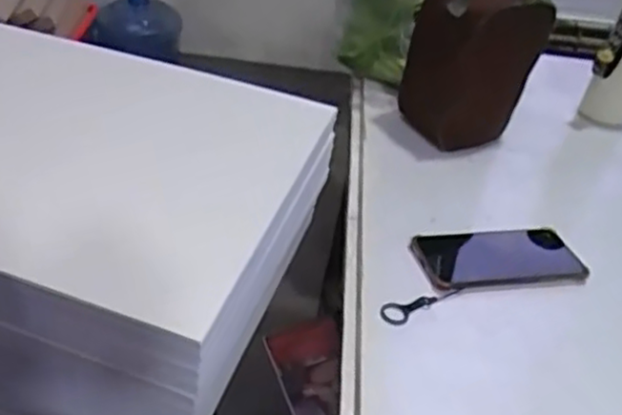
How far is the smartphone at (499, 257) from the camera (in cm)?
73.2
